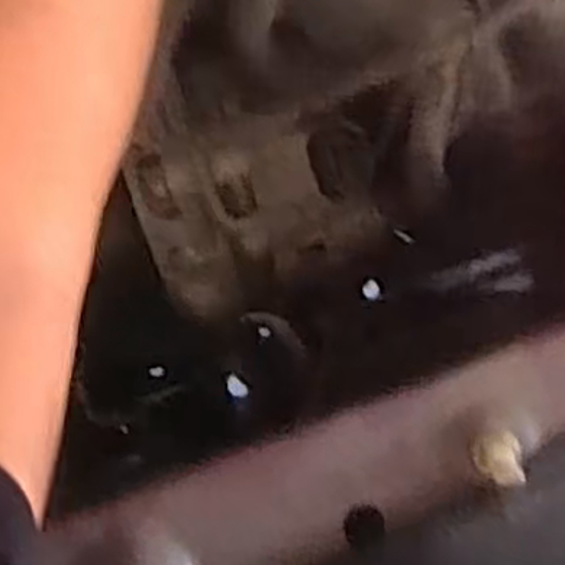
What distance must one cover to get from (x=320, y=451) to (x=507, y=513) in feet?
0.250

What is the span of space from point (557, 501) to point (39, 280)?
0.694 ft

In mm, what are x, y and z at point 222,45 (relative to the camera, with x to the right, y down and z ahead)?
(-25, -100, 439)

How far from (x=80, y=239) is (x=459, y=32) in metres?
0.209

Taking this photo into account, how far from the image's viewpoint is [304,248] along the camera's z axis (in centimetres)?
48.7

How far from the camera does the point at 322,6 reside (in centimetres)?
43.2

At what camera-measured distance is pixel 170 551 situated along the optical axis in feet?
1.180

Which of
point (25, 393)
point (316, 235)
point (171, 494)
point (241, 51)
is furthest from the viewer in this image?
point (316, 235)

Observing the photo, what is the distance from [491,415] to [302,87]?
16.8 cm

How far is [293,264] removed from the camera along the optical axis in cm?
49.0

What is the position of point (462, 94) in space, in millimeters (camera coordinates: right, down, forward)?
(79, -81, 445)

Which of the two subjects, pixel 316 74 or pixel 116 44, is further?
pixel 316 74

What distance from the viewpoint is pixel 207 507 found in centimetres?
36.6

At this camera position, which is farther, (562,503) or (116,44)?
(562,503)

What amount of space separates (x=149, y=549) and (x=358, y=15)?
23.4 centimetres

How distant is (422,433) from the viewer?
1.211 ft

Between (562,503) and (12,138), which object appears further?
(562,503)

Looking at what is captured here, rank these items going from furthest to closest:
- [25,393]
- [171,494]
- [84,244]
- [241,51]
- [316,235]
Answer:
[316,235]
[241,51]
[171,494]
[84,244]
[25,393]

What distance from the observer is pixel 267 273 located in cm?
49.4

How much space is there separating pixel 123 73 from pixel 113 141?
0.021 meters

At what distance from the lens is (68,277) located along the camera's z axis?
0.983 ft

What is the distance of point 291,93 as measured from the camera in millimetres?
447

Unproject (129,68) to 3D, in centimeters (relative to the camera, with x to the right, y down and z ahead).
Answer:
(-4.7, -6.5, 31.6)
